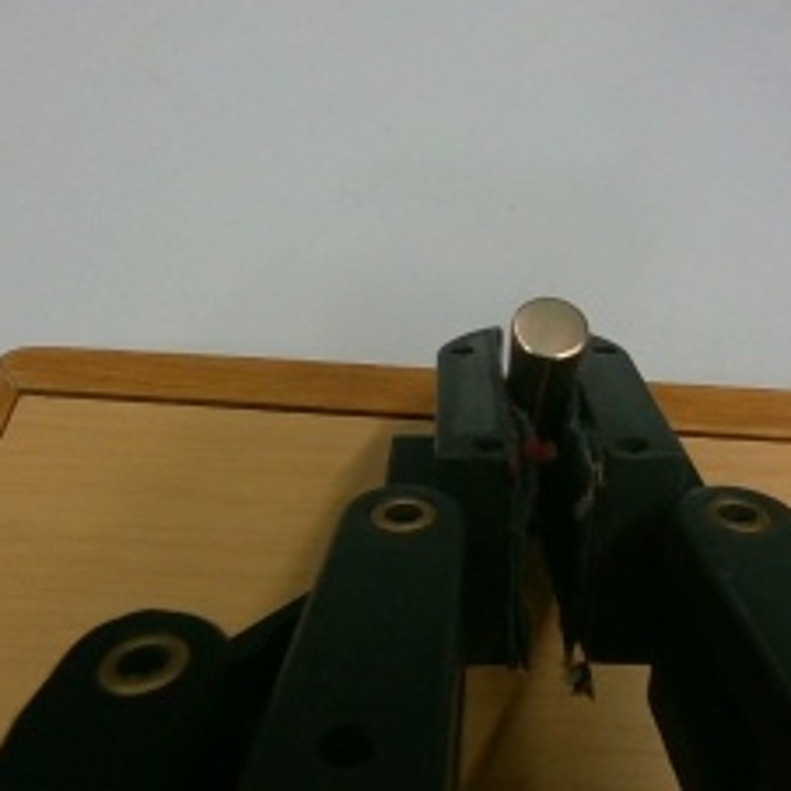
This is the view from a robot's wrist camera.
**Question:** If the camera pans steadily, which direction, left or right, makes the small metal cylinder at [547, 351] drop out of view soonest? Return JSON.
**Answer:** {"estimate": "left"}

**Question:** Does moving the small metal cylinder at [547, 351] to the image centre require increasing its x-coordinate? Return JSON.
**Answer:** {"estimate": "no"}

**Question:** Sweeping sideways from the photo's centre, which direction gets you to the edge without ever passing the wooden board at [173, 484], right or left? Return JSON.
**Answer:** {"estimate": "right"}

